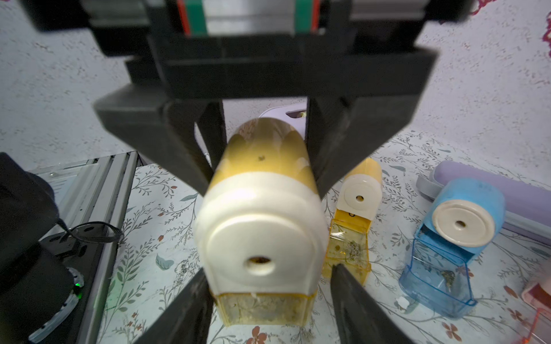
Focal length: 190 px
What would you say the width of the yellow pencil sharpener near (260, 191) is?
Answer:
It's about 1.6 inches across.
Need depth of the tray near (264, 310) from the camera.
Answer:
3.4 inches or so.
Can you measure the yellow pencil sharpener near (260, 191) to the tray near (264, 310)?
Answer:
Estimated: 2.5 inches.
